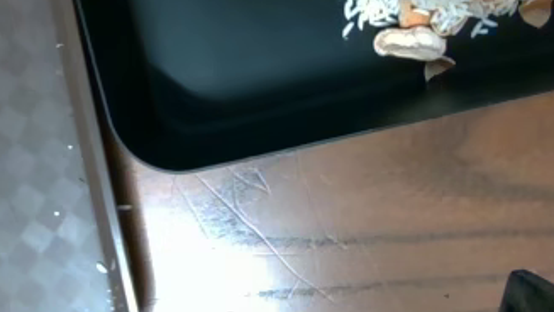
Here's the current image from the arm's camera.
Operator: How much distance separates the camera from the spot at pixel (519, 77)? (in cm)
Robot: 22.8 centimeters.
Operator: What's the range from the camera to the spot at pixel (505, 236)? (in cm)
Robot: 25.2 centimeters.
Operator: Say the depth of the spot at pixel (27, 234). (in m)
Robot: 0.244 meters.
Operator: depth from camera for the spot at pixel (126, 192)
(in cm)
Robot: 24.3 centimeters.
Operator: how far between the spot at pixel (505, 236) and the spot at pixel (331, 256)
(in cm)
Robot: 7.6 centimeters.
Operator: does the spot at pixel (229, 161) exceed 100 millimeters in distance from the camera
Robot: Yes.
